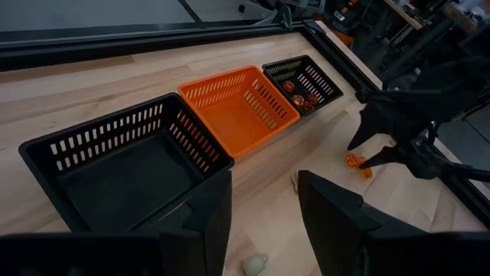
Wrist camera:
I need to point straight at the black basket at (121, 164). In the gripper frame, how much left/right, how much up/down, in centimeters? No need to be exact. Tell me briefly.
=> It's 15 centimeters left and 6 centimeters down.
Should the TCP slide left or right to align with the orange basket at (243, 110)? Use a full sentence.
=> For alignment with the orange basket at (243, 110), the direction of travel is left.
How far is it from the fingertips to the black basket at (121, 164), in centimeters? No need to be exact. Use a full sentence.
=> The Euclidean distance from the gripper fingertips to the black basket at (121, 164) is 22 centimeters.
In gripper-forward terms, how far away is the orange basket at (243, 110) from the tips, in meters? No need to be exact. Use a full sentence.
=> The orange basket at (243, 110) lies ahead of the gripper tips, along the gripper axis, by 0.31 meters.
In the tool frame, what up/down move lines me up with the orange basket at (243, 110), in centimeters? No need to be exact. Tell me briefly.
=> The gripper should go 4 centimeters down.
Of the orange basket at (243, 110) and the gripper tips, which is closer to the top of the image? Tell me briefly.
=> The orange basket at (243, 110) is nearer the top of the image than the gripper tips.
